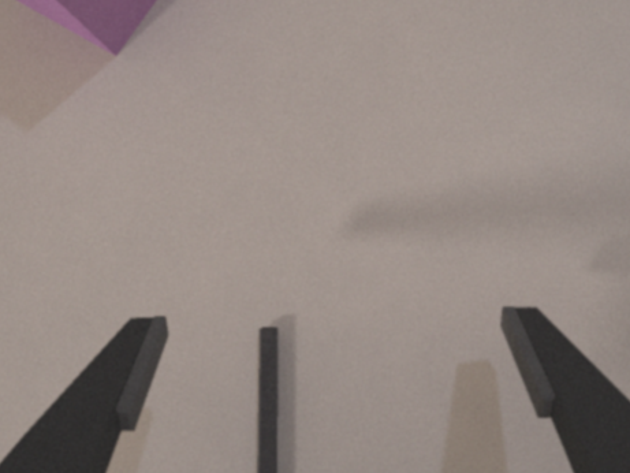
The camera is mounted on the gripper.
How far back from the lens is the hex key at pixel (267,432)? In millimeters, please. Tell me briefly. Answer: The range from the camera to the hex key at pixel (267,432) is 143 millimeters.
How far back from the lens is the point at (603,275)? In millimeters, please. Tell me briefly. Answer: The range from the camera to the point at (603,275) is 138 millimeters.
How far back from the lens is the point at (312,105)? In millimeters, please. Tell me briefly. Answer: The range from the camera to the point at (312,105) is 163 millimeters.
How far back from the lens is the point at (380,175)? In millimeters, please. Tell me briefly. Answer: The range from the camera to the point at (380,175) is 155 millimeters.
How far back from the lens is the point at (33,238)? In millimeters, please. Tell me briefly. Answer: The range from the camera to the point at (33,238) is 172 millimeters.
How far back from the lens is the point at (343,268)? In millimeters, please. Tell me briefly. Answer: The range from the camera to the point at (343,268) is 151 millimeters.
